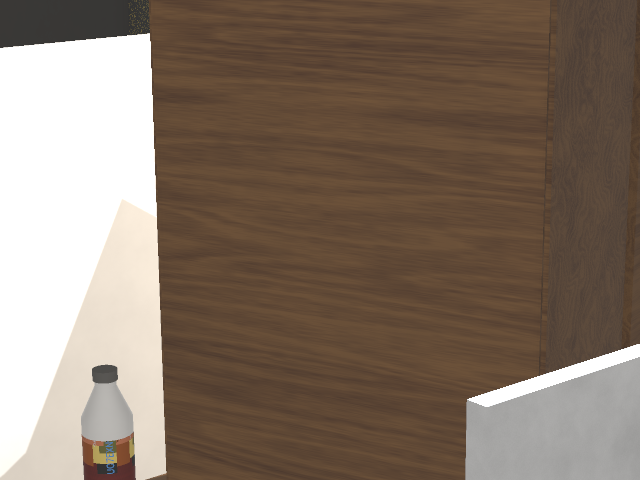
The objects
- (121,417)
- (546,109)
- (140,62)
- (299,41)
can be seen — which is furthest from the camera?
(140,62)

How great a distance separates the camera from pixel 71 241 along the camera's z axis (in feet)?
6.637

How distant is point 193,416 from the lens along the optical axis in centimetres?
155.7

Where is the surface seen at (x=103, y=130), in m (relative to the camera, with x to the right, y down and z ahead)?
(-0.294, -0.149, 2.021)

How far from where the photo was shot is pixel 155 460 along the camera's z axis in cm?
218.6

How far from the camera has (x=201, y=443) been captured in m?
1.560

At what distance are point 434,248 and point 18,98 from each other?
2.527 ft

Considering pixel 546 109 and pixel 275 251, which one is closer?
pixel 546 109

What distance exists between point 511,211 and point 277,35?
279 mm

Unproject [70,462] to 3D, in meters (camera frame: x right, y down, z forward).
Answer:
(-0.351, 0.313, 2.092)

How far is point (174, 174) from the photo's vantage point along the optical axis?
1.497m

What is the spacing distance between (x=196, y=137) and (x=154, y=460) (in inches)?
32.93

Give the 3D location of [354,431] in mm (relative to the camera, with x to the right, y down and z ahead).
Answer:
(34, 188, 1463)

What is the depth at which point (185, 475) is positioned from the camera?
5.184 feet

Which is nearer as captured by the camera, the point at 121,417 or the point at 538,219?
the point at 538,219

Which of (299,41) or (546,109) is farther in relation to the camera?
(299,41)

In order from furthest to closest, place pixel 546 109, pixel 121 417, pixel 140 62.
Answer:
1. pixel 140 62
2. pixel 121 417
3. pixel 546 109

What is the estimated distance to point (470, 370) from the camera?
138.5 cm

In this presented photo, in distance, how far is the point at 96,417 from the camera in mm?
1752

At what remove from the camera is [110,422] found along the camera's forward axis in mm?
1750

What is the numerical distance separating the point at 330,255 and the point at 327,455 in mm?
208

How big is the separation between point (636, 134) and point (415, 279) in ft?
0.954

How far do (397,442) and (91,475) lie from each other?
1.592 ft
